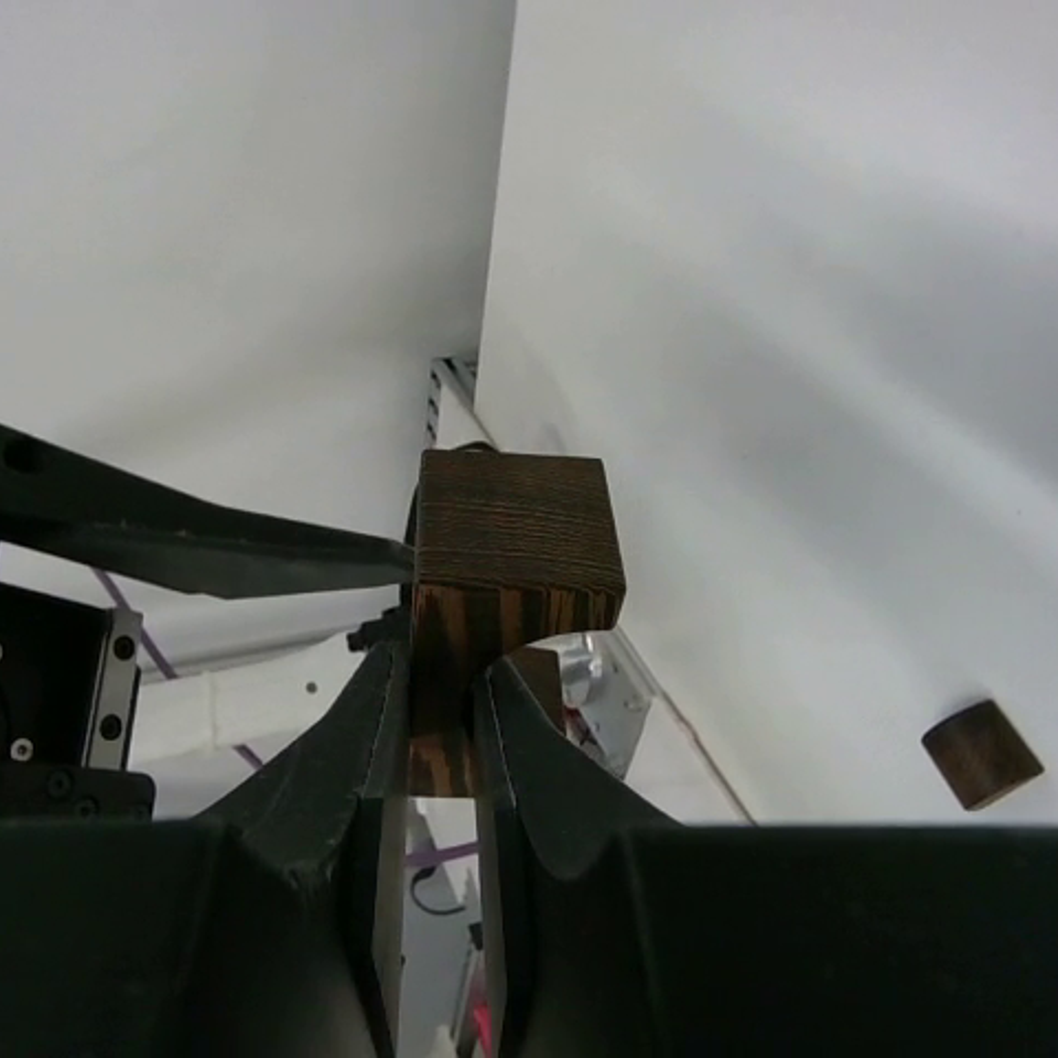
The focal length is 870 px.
<question>How much is the width of the small dark brown block located at (x=975, y=748) (meters)? Tell me briefly.</question>
<answer>roughly 0.030 m</answer>
